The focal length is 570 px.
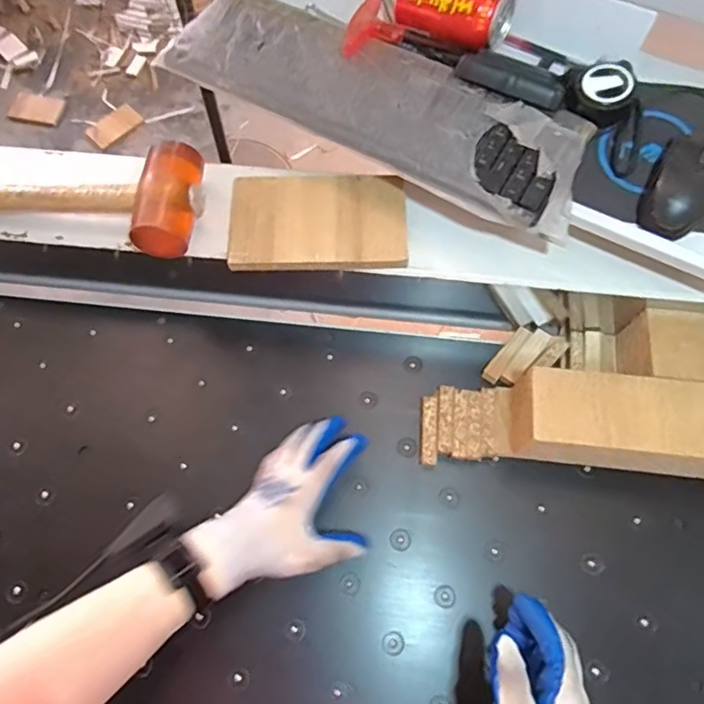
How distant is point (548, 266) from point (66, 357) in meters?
0.568

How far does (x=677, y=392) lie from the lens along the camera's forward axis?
572mm

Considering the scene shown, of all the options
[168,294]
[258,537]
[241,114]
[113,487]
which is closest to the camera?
[258,537]

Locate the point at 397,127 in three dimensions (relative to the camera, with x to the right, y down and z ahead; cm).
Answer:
(4.5, -22.2, 56.5)

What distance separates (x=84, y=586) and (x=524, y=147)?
0.568 metres

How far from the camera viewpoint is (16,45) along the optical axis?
214.7 cm

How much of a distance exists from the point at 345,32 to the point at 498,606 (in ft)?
2.016

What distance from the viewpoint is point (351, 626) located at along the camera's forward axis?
58.6 centimetres

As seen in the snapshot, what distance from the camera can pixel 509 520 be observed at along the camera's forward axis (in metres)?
0.619

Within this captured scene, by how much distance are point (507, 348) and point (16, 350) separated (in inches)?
23.32

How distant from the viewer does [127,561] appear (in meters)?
0.506

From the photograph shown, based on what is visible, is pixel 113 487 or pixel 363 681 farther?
pixel 113 487

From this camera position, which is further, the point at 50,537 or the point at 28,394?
the point at 28,394

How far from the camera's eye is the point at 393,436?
648 mm

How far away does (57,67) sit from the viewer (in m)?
2.176

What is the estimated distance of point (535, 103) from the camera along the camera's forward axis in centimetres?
56.5

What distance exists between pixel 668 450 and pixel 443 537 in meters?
0.233

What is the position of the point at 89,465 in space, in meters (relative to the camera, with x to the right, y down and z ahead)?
(-0.295, 0.127, 0.638)

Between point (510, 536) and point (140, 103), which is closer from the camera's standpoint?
point (510, 536)

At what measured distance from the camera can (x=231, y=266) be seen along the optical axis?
0.586m

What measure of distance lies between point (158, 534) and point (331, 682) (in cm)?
22.8

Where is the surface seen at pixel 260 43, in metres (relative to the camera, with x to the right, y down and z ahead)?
(-0.099, -0.332, 0.608)

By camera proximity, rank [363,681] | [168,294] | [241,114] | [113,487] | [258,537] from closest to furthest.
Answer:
1. [258,537]
2. [363,681]
3. [113,487]
4. [168,294]
5. [241,114]
